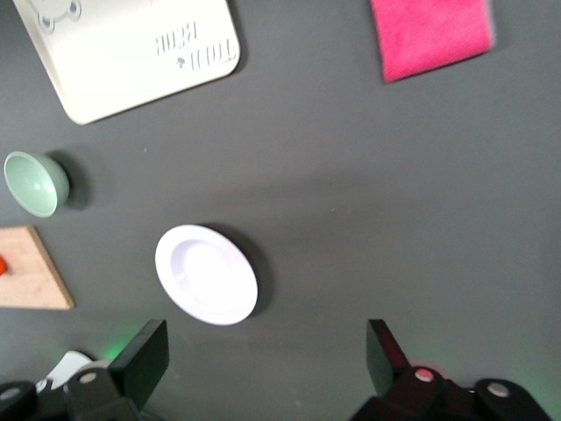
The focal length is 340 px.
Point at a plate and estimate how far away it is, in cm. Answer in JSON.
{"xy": [205, 274], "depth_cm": 67.5}
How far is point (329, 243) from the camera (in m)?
0.561
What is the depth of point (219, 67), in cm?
50.3
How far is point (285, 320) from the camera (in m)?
0.662
